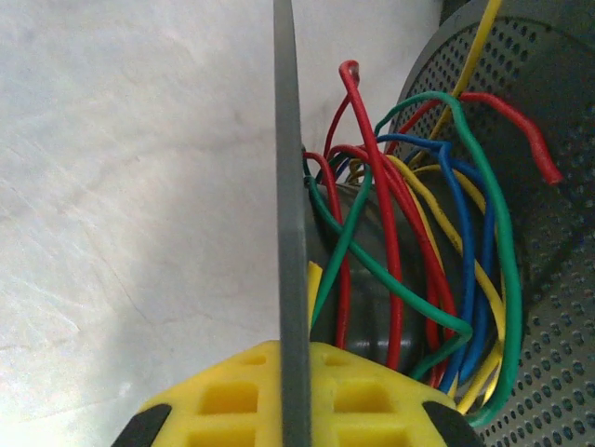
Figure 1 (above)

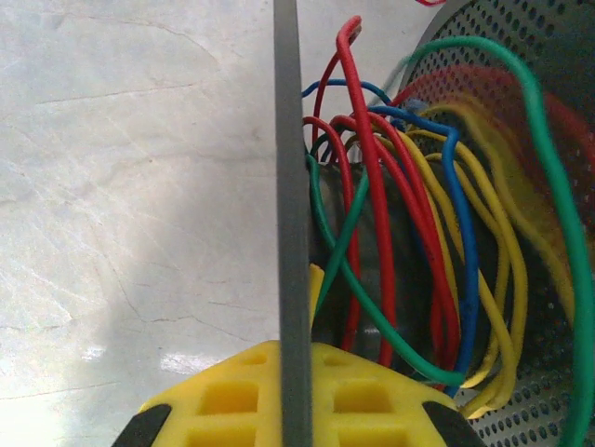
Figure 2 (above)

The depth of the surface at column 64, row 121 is 0.237 m.
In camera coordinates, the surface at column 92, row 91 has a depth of 0.237 m.
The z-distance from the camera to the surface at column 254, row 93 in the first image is 0.257 m.
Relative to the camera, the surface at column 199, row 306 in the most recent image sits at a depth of 0.271 m.
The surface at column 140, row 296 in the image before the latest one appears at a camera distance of 0.255 m.
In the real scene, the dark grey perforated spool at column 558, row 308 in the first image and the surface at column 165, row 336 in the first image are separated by 0.238 m, point to point.
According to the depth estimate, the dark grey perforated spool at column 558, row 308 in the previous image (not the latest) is 0.089 m from the camera.
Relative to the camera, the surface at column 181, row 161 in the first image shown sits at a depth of 0.253 m.
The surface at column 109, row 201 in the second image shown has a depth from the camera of 0.249 m.
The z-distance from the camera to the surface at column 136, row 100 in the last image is 0.243 m.
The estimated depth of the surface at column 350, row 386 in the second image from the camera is 0.071 m.
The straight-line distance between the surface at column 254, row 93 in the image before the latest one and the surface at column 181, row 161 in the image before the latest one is 0.070 m.
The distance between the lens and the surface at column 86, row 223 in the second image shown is 0.248 m.
